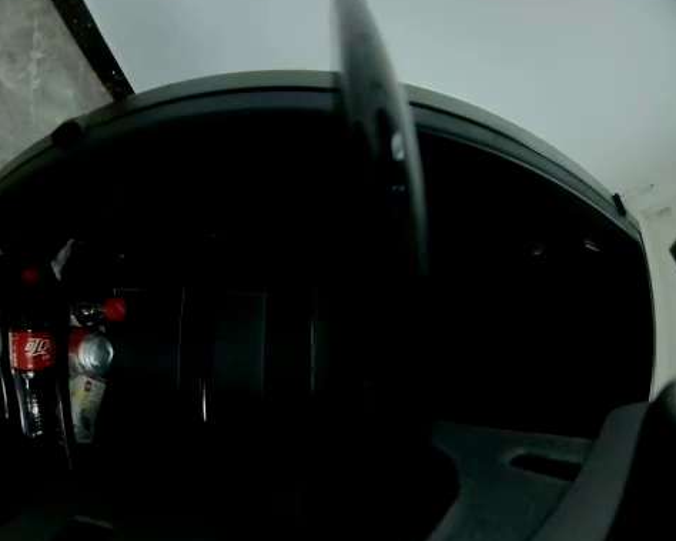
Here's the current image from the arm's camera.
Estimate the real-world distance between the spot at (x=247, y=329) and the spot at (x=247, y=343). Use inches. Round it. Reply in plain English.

The real-world distance between the spot at (x=247, y=329) and the spot at (x=247, y=343) is approximately 1 in.

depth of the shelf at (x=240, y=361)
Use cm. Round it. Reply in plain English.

Measured from the camera, the shelf at (x=240, y=361) is 29 cm away.

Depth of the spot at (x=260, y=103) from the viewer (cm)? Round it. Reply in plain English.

Measured from the camera, the spot at (x=260, y=103) is 7 cm away.

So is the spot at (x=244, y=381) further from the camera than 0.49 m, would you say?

No

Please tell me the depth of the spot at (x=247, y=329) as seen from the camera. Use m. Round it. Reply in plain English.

Along the camera's viewing axis, the spot at (x=247, y=329) is 0.30 m out.

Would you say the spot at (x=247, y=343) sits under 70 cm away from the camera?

Yes

